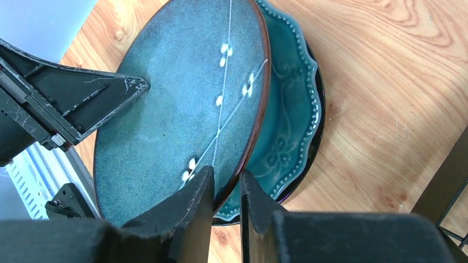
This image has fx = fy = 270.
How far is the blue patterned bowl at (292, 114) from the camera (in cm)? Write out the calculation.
Physical span ≈ 13.1 cm
Opposite edges: (282, 191), (287, 15)
Apparent span = √((287 - 282)² + (191 - 15)²) = 176 px
Distance from the camera = focal length · physical span / apparent span = 270 · 13.1 / 176 = 20.1 cm
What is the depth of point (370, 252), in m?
0.03
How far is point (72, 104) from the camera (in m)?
0.21
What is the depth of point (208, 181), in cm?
12.0
